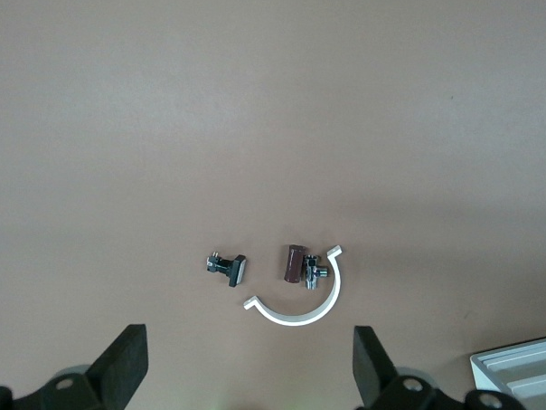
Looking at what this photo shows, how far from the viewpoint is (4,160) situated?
60.3 cm

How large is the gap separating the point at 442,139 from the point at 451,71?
0.355 feet

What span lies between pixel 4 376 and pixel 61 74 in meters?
0.582

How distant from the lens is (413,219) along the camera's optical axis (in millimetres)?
601

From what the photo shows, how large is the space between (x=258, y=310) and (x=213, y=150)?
29.7 centimetres

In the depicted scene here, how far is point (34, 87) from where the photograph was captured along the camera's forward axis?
583mm

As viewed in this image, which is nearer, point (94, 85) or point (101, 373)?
point (101, 373)

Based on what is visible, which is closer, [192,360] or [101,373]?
[101,373]

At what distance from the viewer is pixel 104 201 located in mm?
610

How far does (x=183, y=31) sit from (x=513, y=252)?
2.204 feet

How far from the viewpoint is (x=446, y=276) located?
0.616 meters

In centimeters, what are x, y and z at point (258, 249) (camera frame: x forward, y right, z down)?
(61.7, -2.6, 7.8)

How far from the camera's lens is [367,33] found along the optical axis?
0.557 meters

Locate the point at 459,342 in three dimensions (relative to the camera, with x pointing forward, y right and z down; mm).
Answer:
(636, 344, 254)

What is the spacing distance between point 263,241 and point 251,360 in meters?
0.234

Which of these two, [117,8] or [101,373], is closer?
[101,373]

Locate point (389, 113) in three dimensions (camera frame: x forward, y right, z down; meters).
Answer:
(0.575, 0.190, -0.149)

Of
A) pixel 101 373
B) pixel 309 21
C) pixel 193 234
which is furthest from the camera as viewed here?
pixel 193 234

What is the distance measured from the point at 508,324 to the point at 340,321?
12.06 inches

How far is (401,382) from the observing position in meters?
0.105

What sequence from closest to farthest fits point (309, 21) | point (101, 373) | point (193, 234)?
point (101, 373) < point (309, 21) < point (193, 234)

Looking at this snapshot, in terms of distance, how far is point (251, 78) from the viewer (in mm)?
572

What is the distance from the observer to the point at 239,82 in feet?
1.882
